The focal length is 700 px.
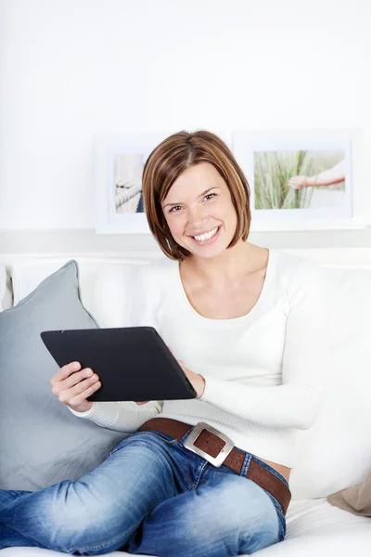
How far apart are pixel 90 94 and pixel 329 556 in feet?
5.13

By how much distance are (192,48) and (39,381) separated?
118 cm

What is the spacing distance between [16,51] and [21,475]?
134cm

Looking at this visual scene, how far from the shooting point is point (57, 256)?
2143mm

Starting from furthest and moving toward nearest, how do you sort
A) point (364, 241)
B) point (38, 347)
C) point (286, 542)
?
point (364, 241)
point (38, 347)
point (286, 542)

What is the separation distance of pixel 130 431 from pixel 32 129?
1070 millimetres

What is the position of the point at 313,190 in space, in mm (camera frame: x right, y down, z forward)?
(401, -274, 2184)

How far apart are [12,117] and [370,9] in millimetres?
1172

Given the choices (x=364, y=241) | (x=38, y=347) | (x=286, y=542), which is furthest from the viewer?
(x=364, y=241)

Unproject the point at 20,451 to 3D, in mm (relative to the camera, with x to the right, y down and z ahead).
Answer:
(-368, 387, 1565)

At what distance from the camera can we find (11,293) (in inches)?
75.0

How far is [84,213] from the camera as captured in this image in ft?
7.34

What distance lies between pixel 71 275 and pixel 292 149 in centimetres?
86

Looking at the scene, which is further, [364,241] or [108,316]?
[364,241]

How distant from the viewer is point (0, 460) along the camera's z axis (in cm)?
156

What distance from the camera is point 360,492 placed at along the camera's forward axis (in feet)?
4.89

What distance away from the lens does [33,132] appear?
2229 mm

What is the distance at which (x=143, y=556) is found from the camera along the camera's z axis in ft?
4.28

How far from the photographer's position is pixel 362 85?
2.18 m

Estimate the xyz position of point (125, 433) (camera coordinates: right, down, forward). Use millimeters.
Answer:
(-143, 370, 1668)

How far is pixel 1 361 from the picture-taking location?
1624mm

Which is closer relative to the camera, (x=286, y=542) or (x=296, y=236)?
(x=286, y=542)

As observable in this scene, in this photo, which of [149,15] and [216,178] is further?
[149,15]
